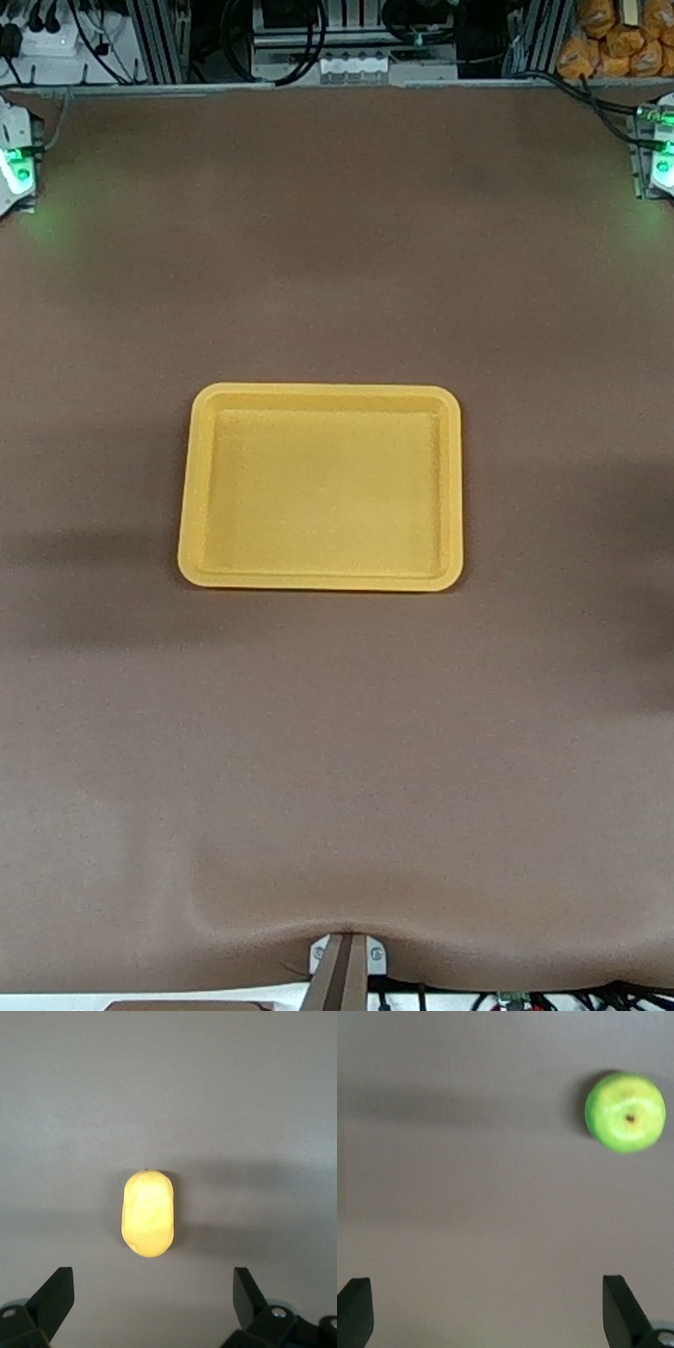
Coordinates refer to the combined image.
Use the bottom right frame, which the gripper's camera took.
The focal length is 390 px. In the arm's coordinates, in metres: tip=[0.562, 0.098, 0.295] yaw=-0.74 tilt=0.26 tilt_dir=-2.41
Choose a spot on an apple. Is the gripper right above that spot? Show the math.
Apple: at (624, 1111)
Where the gripper would land: (507, 1098)
Offset right in the picture ≈ 0.114 m
Offset up in the picture ≈ 0.003 m
Picture right, in the arm's axes = (cos(yaw), sin(yaw)) = (cos(-0.74), sin(-0.74)) = (0.738, -0.674)
Picture up, in the arm's axes = (-sin(yaw), cos(yaw)) = (0.674, 0.738)
Move = offset right × picture right + offset up × picture up = 0.114 × (0.738, -0.674) + 0.003 × (0.674, 0.738) = (0.086, -0.075) m
Goal = tip + move = (0.562, 0.098) + (0.086, -0.075) = (0.648, 0.023) m
Distance to move = √(0.086² + (-0.075)²) = 0.114 m
Lined up (within 0.02 m)? 0.114 ≥ 0.02, so no
